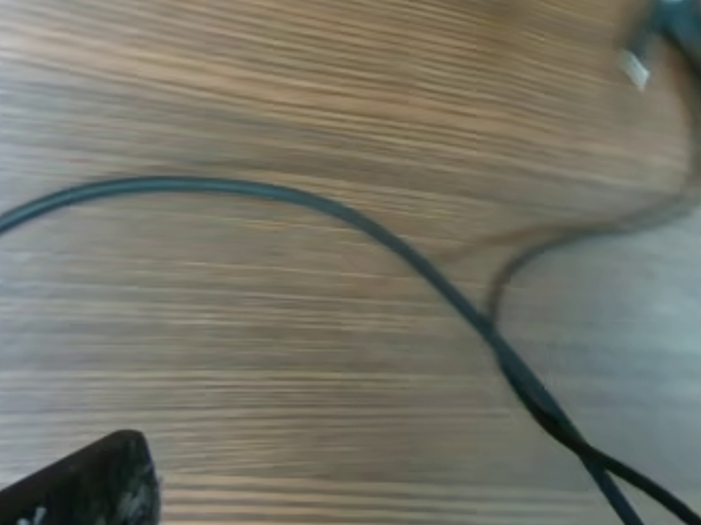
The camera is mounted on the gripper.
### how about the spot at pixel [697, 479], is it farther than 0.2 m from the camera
Yep

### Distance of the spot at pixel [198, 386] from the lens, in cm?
23.6

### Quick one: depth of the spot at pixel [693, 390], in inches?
10.9

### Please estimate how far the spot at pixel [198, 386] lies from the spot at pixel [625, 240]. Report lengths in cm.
16.8

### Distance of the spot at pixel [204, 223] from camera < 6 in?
Nope

